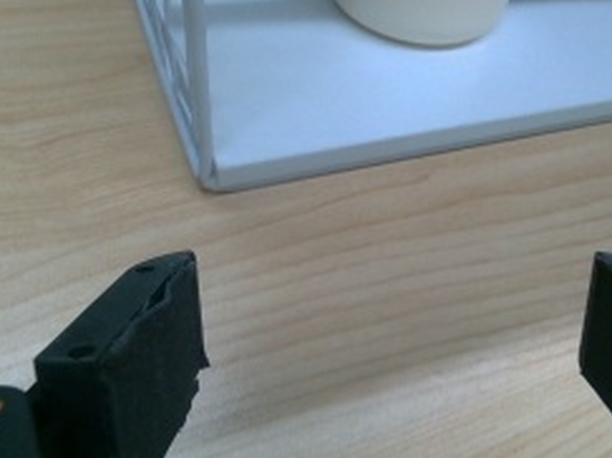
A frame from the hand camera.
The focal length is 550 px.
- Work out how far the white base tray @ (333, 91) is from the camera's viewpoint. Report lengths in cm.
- roughly 21.7 cm
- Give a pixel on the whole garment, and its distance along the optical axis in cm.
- whole garment not found
